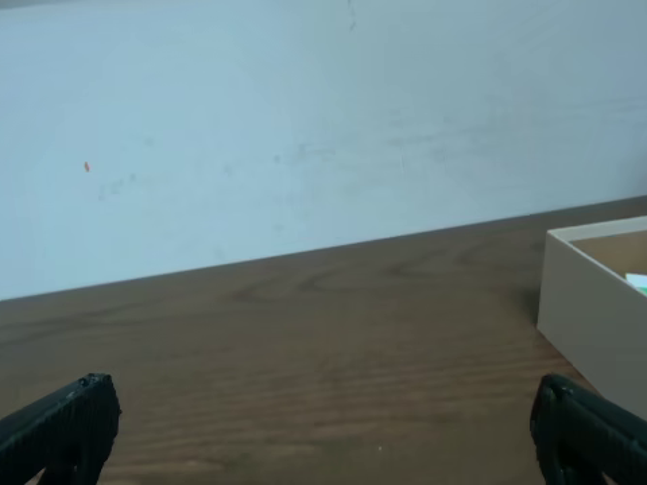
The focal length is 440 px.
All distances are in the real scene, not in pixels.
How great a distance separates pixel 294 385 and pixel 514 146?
0.462 m

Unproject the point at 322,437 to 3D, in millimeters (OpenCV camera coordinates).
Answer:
(-1, 149, 334)

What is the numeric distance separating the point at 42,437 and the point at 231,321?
1.424ft

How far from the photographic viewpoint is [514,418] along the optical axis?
0.331 m

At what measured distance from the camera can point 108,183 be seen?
1.864ft

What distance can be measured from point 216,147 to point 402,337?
0.336 metres

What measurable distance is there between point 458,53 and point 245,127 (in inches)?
11.43

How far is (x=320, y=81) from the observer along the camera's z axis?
554mm

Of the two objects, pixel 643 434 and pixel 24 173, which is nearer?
pixel 643 434

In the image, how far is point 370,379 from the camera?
1.272 feet

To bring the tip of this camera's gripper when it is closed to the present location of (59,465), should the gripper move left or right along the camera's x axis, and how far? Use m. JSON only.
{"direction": "left", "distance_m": 0.047}

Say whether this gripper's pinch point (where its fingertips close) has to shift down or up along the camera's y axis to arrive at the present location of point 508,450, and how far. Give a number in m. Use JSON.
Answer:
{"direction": "down", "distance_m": 0.112}

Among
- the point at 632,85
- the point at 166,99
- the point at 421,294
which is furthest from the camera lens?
the point at 632,85

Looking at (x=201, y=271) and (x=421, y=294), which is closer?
(x=421, y=294)

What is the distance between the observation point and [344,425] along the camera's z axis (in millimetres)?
343

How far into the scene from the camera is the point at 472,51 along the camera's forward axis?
1.854 ft

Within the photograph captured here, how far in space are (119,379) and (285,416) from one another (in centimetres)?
18.2

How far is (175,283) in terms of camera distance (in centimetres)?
59.7

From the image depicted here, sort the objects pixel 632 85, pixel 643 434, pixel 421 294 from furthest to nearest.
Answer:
1. pixel 632 85
2. pixel 421 294
3. pixel 643 434

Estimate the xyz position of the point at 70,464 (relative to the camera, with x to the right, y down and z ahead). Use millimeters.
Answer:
(-48, 42, 82)

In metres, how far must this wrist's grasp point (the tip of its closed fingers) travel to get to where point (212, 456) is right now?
0.280

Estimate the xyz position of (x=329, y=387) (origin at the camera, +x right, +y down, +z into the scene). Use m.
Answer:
(0.005, 0.127, 0.382)

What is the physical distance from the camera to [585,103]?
61.3 cm

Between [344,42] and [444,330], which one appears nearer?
[444,330]

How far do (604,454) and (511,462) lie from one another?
10.44 inches

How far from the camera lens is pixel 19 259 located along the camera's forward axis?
0.592 meters

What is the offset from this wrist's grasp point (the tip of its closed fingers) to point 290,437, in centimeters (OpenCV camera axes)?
(-2.4, 11.7, 24.3)
